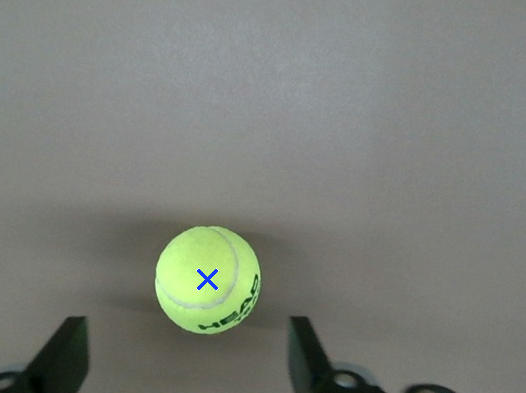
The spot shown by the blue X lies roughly 3 inches from the fingertips.
